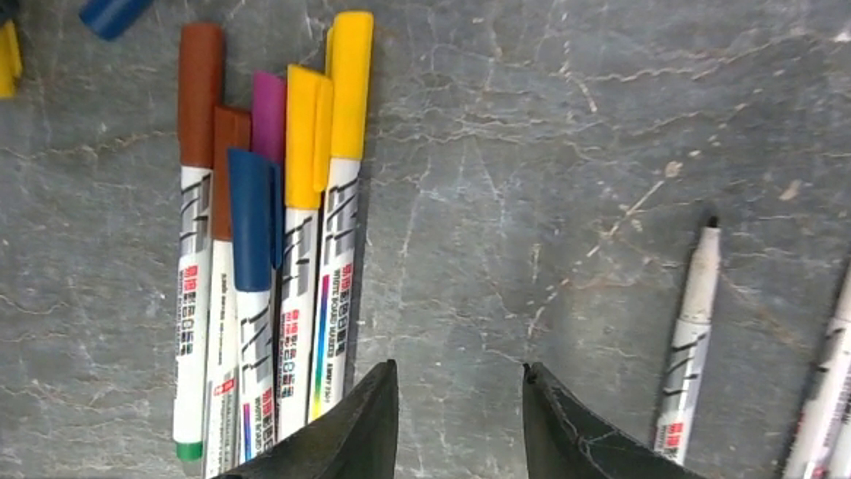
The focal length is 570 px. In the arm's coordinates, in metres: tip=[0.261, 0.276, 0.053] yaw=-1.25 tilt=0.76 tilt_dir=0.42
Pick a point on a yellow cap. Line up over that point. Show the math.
Yellow cap: at (352, 34)
Going straight down, the gripper lands at: (471, 351)
Gap right in the image ~ -0.034 m
Gap up in the image ~ 0.095 m
Image right, in the arm's axes = (cos(yaw), sin(yaw)) = (cos(-1.25), sin(-1.25)) = (0.315, -0.949)
Image up, in the arm's axes = (-sin(yaw), cos(yaw)) = (0.949, 0.315)
Move = gap right * image right + gap up * image up = -0.034 * (0.315, -0.949) + 0.095 * (0.949, 0.315) = (0.079, 0.062) m
Goal = tip + move = (0.261, 0.276) + (0.079, 0.062) = (0.340, 0.338) m
Distance to move = sqrt(0.079**2 + 0.062**2) = 0.100 m
Lined up already (within 0.02 m)? 0.100 >= 0.02, so no
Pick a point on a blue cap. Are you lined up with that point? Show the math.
Blue cap: at (254, 175)
Going straight down, the gripper lands at: (471, 351)
Gap right in the image ~ -0.062 m
Gap up in the image ~ 0.055 m
Image right, in the arm's axes = (cos(yaw), sin(yaw)) = (cos(-1.25), sin(-1.25)) = (0.315, -0.949)
Image up, in the arm's axes = (-sin(yaw), cos(yaw)) = (0.949, 0.315)
Move = gap right * image right + gap up * image up = -0.062 * (0.315, -0.949) + 0.055 * (0.949, 0.315) = (0.033, 0.076) m
Goal = tip + move = (0.261, 0.276) + (0.033, 0.076) = (0.294, 0.352) m
Distance to move = sqrt(0.033**2 + 0.076**2) = 0.083 m
Lined up (within 0.02 m)? 0.083 >= 0.02, so no
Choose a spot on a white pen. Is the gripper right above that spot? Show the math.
White pen: at (848, 329)
Going straight down, the gripper lands at: (471, 351)
Gap right in the image ~ 0.116 m
Gap up in the image ~ 0.011 m
Image right, in the arm's axes = (cos(yaw), sin(yaw)) = (cos(-1.25), sin(-1.25)) = (0.315, -0.949)
Image up, in the arm's axes = (-sin(yaw), cos(yaw)) = (0.949, 0.315)
Move = gap right * image right + gap up * image up = 0.116 * (0.315, -0.949) + 0.011 * (0.949, 0.315) = (0.047, -0.107) m
Goal = tip + move = (0.261, 0.276) + (0.047, -0.107) = (0.308, 0.169) m
Distance to move = sqrt(0.047**2 + (-0.107)**2) = 0.117 m
Lined up (within 0.02 m)? 0.117 >= 0.02, so no
